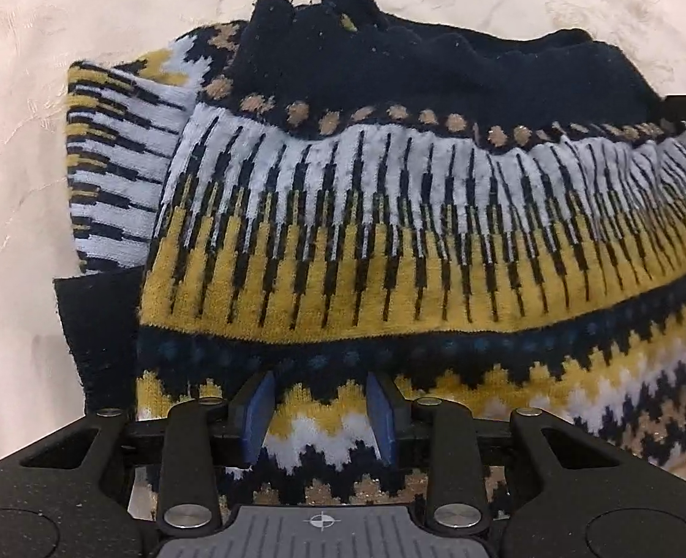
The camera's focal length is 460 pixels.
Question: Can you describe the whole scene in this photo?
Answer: A patterned knitted garment in dark navy, mustard yellow, white and brown lies folded on a pale surface. The black jaws of a gripper with blue inner pads reach in from the bottom edge, positioned over the fabric.

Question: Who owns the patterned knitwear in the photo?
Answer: The photo can't tell us that.

Question: How far does the camera sit from the knitted sweater near <419, 211>, in cm? Spell it out.
Answer: nineteen centimetres

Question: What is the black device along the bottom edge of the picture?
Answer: A two-fingered gripper

